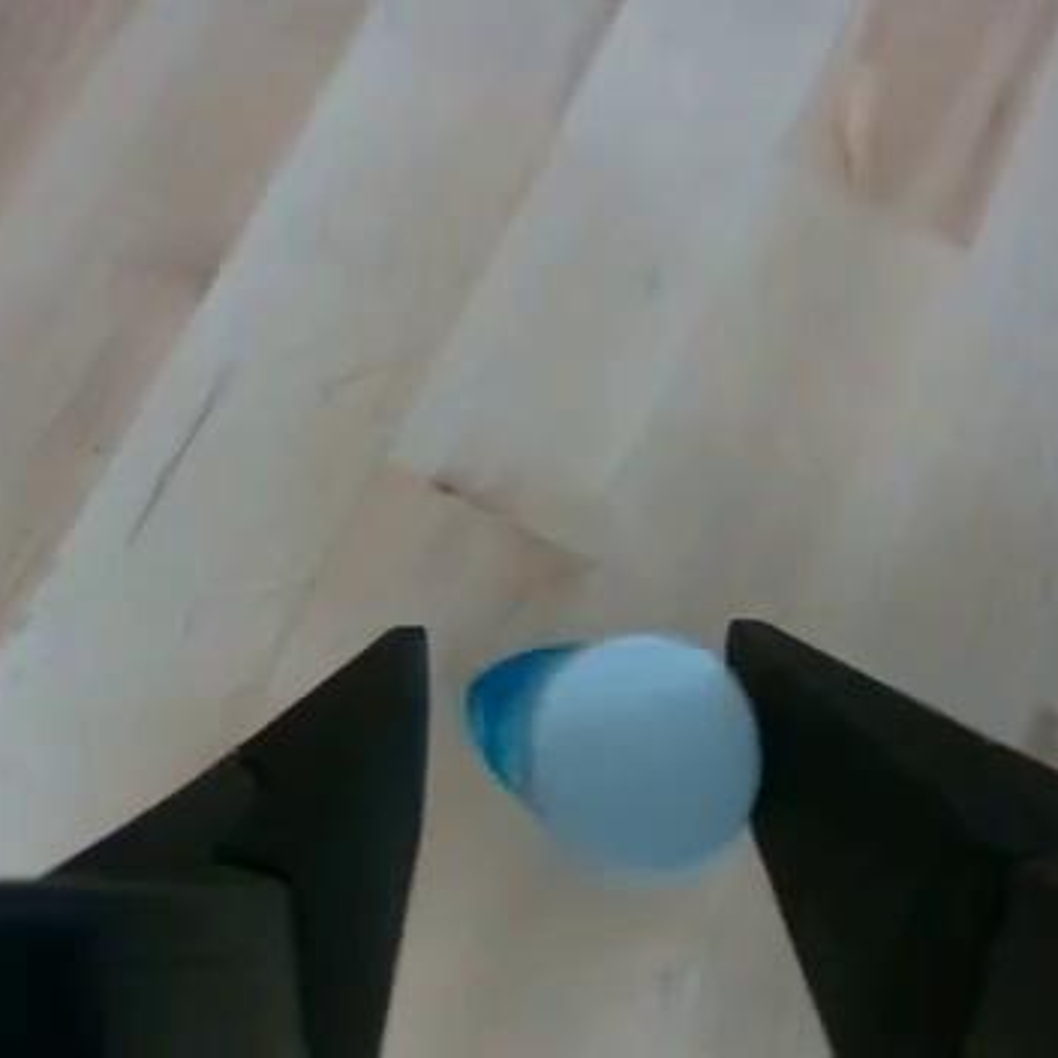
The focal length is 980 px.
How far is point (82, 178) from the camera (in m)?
0.192
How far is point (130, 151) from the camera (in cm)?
19.3
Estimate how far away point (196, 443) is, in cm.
18.3
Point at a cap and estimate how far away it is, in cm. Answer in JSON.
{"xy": [644, 755], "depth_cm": 8.9}
